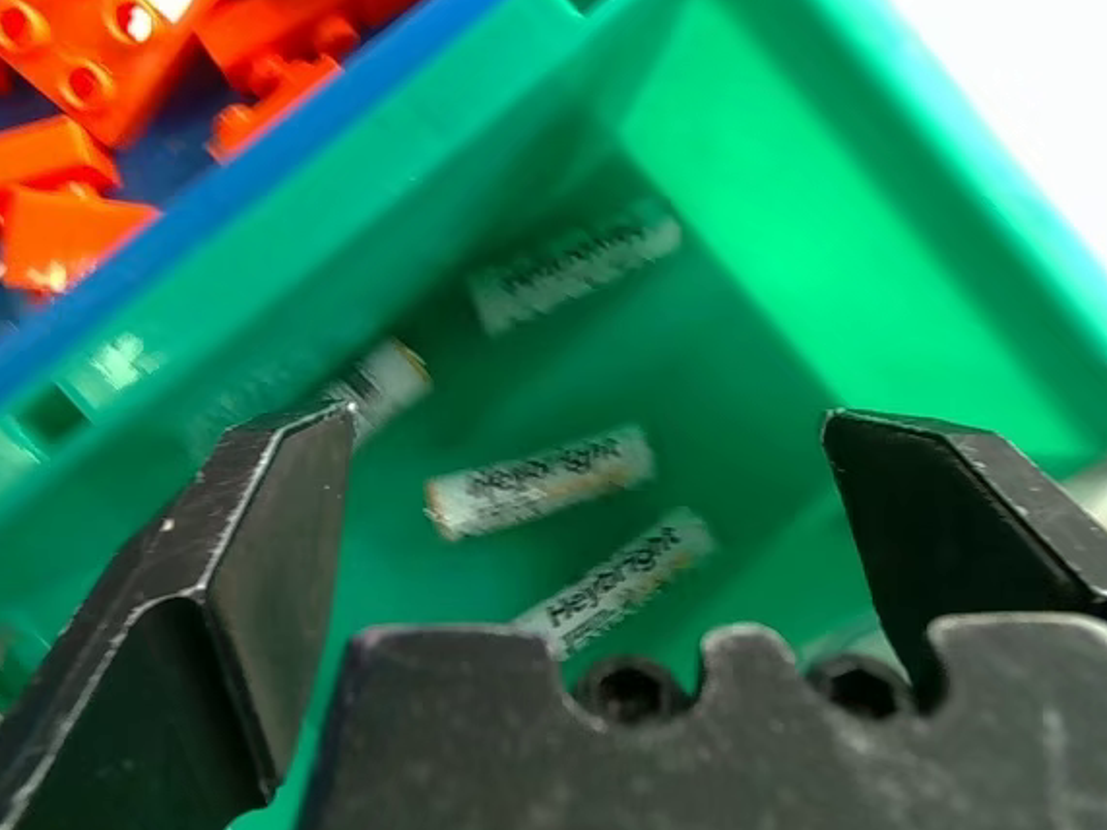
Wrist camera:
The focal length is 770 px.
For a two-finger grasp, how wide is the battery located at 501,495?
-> 0.5 inches
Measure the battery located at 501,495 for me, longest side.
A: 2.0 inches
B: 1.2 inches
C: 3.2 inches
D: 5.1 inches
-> A
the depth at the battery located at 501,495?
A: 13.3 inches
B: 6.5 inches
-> B
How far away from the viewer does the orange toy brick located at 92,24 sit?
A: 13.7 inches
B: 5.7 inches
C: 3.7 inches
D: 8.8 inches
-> B
